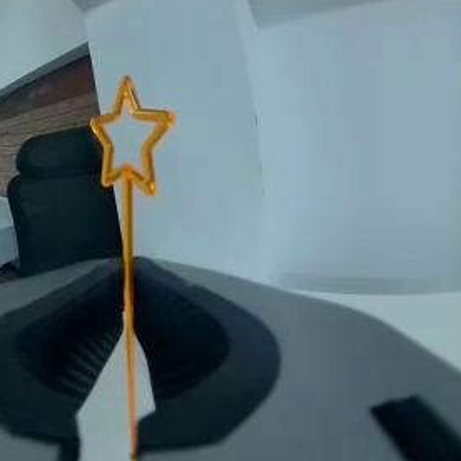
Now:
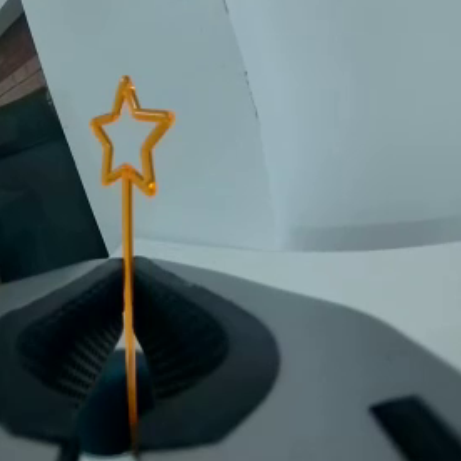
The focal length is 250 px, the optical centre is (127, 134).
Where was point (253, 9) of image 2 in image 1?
[274, 103]
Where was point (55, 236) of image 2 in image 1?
[81, 253]
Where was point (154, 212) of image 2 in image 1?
[178, 246]
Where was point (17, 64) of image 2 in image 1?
[62, 97]
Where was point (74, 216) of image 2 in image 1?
[102, 239]
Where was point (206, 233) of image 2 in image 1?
[216, 265]
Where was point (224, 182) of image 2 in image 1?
[236, 232]
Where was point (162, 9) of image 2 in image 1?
[213, 107]
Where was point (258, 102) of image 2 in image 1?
[267, 182]
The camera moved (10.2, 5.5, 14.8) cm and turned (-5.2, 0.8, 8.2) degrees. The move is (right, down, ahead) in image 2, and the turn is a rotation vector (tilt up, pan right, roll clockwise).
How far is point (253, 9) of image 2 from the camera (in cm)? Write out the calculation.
Same point in image 1: (274, 103)
Lens distortion: too large to triangulate
Depth ≈ 40.5 cm
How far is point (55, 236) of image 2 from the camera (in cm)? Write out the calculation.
Same point in image 1: (81, 253)
Lens distortion: too large to triangulate
Depth ≈ 72.3 cm
